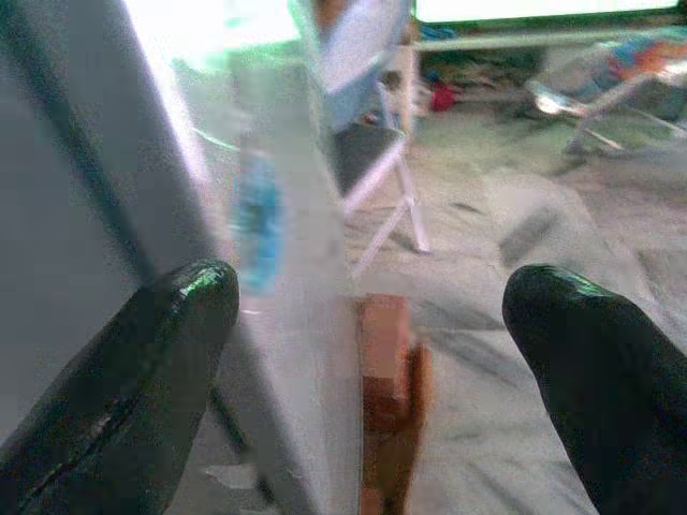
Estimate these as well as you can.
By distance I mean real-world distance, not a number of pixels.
Distance from the spot at pixel column 491, row 495 to the spot at pixel column 550, row 318? A rough figure will do. Don't use digits.
Eighty-four centimetres

Distance from the spot at pixel column 491, row 470 to the spot at pixel column 110, row 329? A rough figure will do. Don't use digits.
Eighty-nine centimetres

Distance from the spot at pixel column 152, row 310 to the spot at pixel column 451, row 340? A rough figure will do. Don't use digits.
One hundred one centimetres

I need to know which is nearer the camera, the spot at pixel column 550, row 318 or the spot at pixel column 491, row 495.
The spot at pixel column 550, row 318

